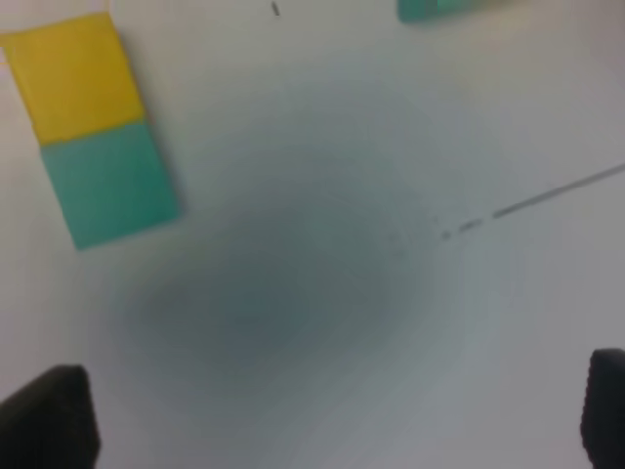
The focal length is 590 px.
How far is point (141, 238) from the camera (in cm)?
28.5
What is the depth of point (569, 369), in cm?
41.4
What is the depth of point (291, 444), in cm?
33.4
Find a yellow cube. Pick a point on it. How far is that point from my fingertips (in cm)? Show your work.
Where the fingertips would meet: pixel (326, 383), depth ≈ 12.0 cm
Yellow cube: pixel (70, 67), depth ≈ 22.8 cm
Forward = object depth - fingertip depth = 22.8 - 12.0 = 10.8 cm
Right of the fingertips ≈ -9.5 cm
Down from the fingertips ≈ -9.3 cm
Total distance = sqrt(forward^2 + right^2 + down^2) = sqrt(10.8^2 + (-9.5)^2 + (-9.3)^2) = 17.1 cm
